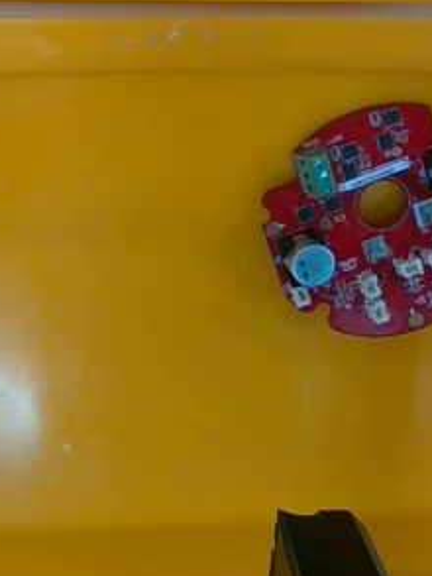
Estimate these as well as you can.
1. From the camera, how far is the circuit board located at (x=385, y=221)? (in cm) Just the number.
31.1
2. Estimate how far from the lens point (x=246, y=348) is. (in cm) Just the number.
33.4
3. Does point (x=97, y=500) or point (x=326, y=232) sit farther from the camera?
point (x=97, y=500)
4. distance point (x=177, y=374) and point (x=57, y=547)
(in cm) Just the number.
10.8
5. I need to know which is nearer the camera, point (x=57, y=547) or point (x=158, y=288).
point (x=158, y=288)
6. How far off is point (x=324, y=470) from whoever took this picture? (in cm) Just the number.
37.6
